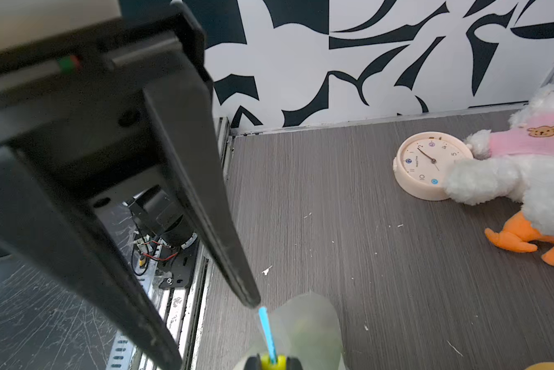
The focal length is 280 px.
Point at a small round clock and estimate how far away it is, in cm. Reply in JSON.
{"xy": [430, 151], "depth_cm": 50.7}
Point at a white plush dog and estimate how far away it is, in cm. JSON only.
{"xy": [543, 159], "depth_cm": 39.5}
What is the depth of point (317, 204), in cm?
53.2
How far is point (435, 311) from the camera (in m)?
0.405
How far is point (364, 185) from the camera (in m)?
0.535
